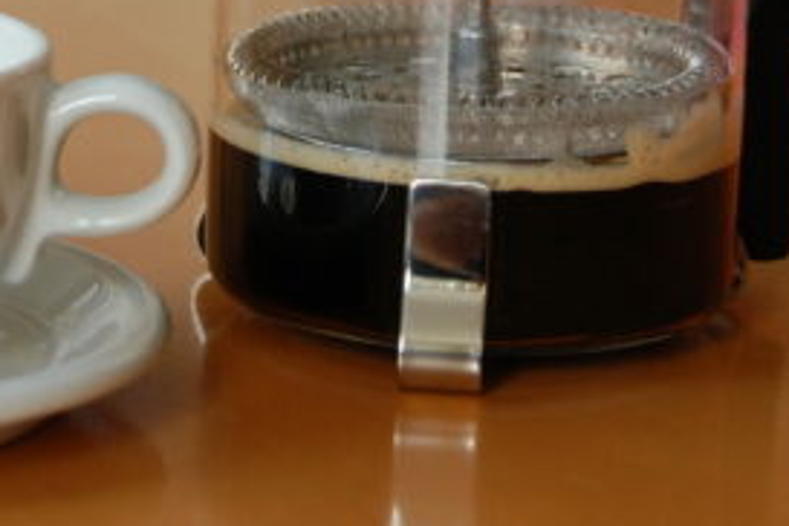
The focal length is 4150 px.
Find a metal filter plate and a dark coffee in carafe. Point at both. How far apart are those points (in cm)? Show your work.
Metal filter plate: pixel (446, 91), depth ~ 79.9 cm
Dark coffee in carafe: pixel (539, 247), depth ~ 77.4 cm
Gap across the image ~ 3.2 cm
Depth gap = 79.9 - 77.4 = 2.5 cm
Distance = sqrt(gap across the image**2 + depth gap**2) = sqrt(3.2**2 + 2.5**2) = 4.1 cm
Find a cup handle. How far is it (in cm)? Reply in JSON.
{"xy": [105, 209], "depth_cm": 76.8}
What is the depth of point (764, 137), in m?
0.83
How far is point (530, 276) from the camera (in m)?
0.78
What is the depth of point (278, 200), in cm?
78.8
